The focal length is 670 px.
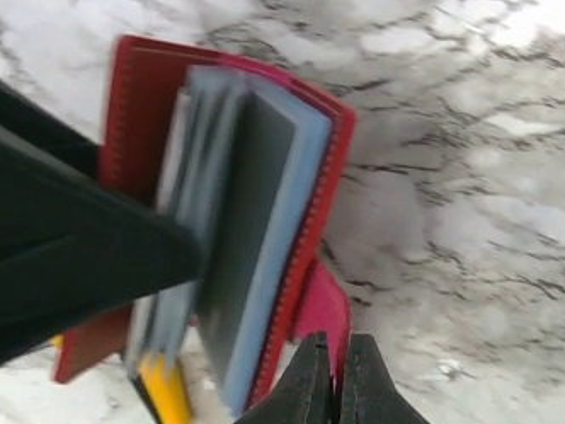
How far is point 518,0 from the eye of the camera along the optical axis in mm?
199

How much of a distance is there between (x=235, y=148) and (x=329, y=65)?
0.05 meters

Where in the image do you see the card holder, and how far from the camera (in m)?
[257,189], 0.193 m

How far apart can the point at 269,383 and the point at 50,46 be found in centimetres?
17.6

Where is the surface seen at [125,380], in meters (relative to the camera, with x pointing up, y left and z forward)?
(-0.072, 0.067, 0.292)

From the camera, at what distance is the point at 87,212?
0.17 m

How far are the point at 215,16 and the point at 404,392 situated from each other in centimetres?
15.1

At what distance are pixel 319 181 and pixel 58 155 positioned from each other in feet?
0.26

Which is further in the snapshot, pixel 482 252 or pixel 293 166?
pixel 482 252

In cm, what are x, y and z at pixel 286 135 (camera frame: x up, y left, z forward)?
(2.0, -0.2, 18.4)

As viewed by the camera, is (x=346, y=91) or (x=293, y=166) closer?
(x=293, y=166)

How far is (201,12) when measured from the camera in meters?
0.25

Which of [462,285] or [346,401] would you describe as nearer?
[346,401]

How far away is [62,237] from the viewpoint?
0.558 feet

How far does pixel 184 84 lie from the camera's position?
19.7cm

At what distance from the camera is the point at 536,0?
196mm

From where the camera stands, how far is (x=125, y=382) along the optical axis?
0.29m

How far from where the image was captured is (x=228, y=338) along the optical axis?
0.657 feet
